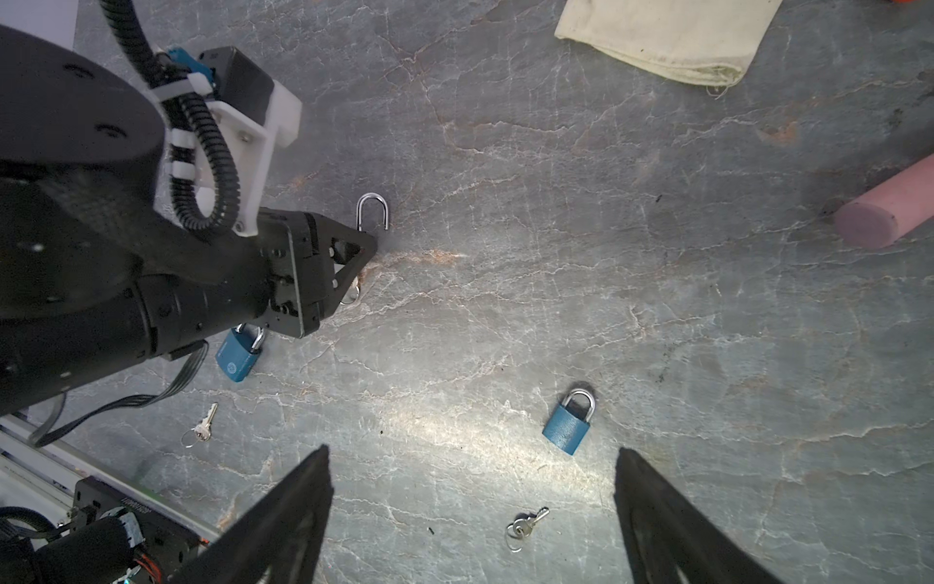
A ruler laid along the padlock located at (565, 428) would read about 4.2 centimetres.
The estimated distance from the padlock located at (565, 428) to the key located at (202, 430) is 37.3 centimetres.
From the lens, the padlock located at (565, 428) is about 22.8 centimetres away.
